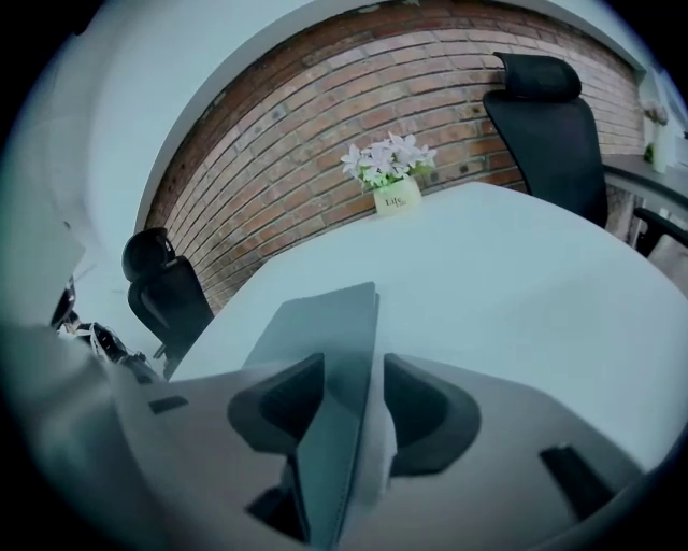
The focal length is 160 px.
Q1. What's the depth of point (228, 220) in this frame? Roughly is fine.
A1. 63 cm

Q2. Quick check: how far is point (202, 325) from point (406, 165)? Roughly is fine.
A2. 98 cm

Q3. Estimate the camera's range to point (479, 278). Roughly is fine.
A3. 14 cm

Q4. please estimate depth for point (329, 239)
Roughly is fine.
A4. 48 cm

Q5. Say the depth of point (329, 251). Roughly is fine.
A5. 39 cm

Q6. Say which is more distant from the camera: point (461, 232) or point (202, 325).
A6. point (202, 325)

